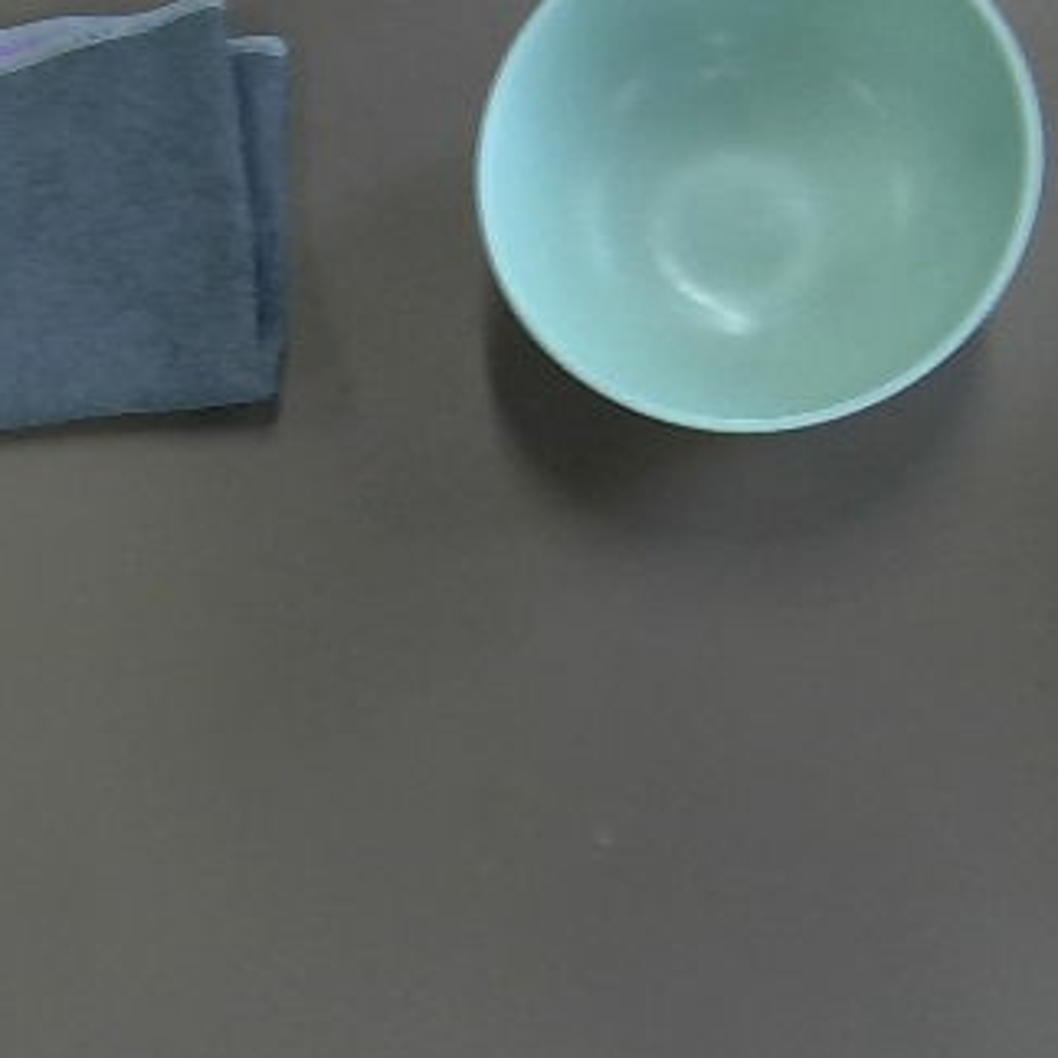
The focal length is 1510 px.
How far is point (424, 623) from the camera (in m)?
0.45
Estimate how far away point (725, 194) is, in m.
0.43
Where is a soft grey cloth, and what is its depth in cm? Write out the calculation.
Position in the image: (80, 165)
Opposite edges: (55, 22), (102, 415)
Size in the image = sqrt((102 - 55)^2 + (415 - 22)^2) = 396 px
Physical size: about 12.7 cm
Depth = focal length * physical size / size in the image = 1510 * 12.7 / 396 = 48.4 cm
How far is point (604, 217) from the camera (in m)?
0.43
